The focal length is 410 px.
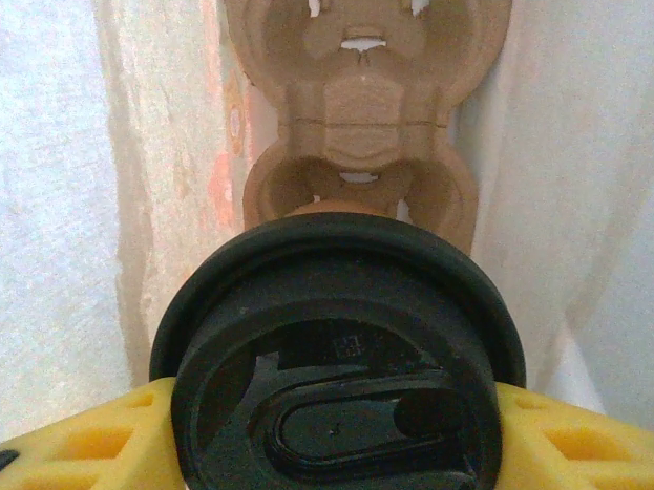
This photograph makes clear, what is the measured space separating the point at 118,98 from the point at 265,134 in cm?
7.8

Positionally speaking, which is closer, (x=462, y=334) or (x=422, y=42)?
(x=462, y=334)

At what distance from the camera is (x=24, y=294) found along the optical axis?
0.27m

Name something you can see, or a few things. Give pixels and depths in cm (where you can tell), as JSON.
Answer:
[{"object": "brown pulp cup carrier", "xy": [365, 110]}, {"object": "takeout coffee", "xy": [338, 352], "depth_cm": 7.9}]

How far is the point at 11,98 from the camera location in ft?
0.70

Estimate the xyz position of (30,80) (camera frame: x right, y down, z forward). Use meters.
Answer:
(-0.152, -0.084, 0.211)

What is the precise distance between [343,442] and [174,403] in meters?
0.04

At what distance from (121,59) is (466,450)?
8.79 inches

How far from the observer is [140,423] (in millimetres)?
71

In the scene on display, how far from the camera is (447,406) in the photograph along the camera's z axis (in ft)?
0.27

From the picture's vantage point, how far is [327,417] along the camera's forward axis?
8.4 cm

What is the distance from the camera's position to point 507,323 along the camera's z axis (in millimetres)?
89

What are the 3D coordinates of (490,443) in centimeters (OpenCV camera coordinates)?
(3.1, 3.7, 7.6)

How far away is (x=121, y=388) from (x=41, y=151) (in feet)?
0.56

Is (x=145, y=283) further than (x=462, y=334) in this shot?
Yes

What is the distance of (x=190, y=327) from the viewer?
9.0 cm

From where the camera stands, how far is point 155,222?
0.24m

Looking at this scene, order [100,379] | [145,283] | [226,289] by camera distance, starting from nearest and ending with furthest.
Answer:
[226,289] < [145,283] < [100,379]
